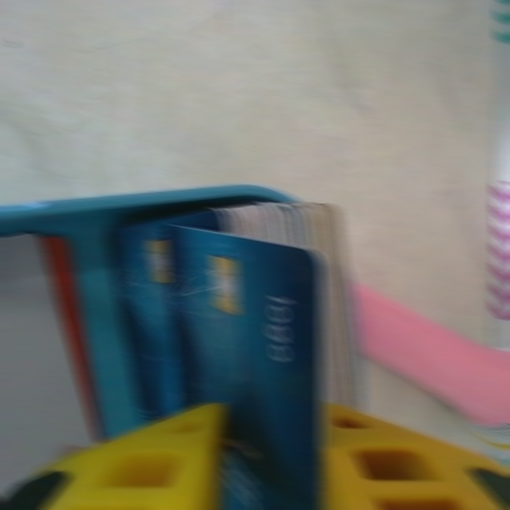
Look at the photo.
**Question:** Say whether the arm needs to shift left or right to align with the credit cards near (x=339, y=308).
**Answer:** right

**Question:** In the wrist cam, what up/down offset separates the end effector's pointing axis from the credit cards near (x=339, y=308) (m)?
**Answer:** up: 0.016

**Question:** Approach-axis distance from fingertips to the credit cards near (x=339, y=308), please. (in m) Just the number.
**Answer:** 0.023

